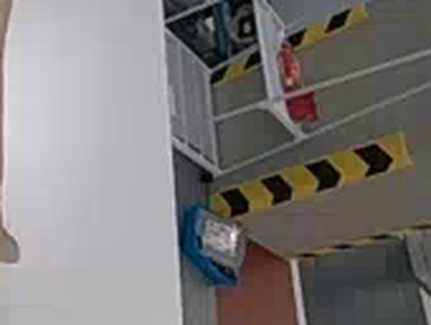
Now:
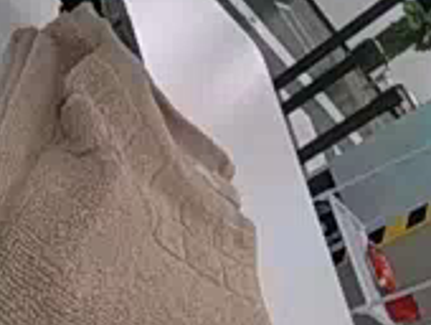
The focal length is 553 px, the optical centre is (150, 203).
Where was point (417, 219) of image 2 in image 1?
[337, 24]
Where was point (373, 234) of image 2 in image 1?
[293, 36]
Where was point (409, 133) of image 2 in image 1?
out of view
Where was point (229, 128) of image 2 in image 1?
out of view
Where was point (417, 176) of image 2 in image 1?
out of view
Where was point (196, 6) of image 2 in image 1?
out of view
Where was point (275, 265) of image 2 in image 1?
out of view
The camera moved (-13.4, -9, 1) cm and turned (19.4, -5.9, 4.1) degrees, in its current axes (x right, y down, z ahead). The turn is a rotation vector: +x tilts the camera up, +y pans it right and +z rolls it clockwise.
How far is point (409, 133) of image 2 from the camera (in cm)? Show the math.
Match in image 1: out of view, so can't triangulate
Depth by eye ≈ 252.7 cm
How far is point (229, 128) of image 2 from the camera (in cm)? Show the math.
Match in image 1: out of view, so can't triangulate
Depth by eye ≈ 58.6 cm
